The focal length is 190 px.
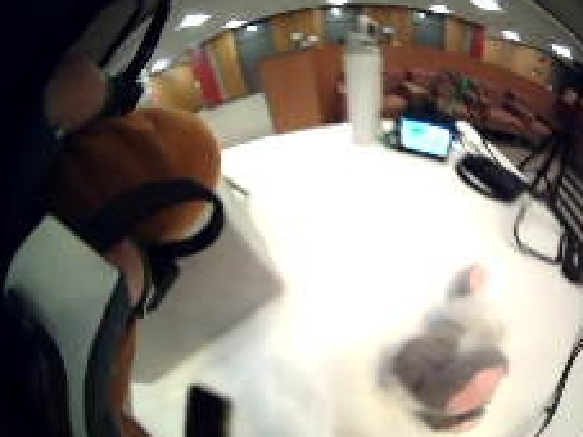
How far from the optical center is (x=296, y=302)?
0.759 feet

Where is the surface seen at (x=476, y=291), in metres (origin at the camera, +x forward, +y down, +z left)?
(0.154, 0.081, -0.217)

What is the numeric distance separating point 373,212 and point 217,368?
32.2 centimetres

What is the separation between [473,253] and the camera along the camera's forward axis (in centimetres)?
19.9

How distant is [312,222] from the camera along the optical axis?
1.037 feet

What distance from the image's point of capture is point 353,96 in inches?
15.31

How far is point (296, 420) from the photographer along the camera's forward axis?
0.134 meters

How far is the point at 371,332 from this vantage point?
18.0cm

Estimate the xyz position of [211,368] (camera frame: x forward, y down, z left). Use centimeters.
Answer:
(19.5, 18.8, 10.9)

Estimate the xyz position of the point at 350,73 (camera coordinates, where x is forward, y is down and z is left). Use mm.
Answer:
(352, -319, -116)

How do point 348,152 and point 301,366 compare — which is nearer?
point 301,366

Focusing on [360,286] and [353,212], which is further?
[353,212]

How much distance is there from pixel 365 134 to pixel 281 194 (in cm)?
25.1

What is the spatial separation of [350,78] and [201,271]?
45.5cm

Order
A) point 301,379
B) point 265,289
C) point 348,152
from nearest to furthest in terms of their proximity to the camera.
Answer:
point 301,379 → point 265,289 → point 348,152

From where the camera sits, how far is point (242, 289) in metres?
0.210

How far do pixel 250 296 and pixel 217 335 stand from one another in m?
0.077

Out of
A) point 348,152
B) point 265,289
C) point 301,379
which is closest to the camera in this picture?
point 301,379

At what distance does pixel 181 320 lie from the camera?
0.183 metres

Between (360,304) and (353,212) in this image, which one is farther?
(353,212)

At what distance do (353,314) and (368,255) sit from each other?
85mm

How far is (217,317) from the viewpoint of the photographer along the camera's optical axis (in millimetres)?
208

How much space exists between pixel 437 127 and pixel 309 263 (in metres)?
0.368
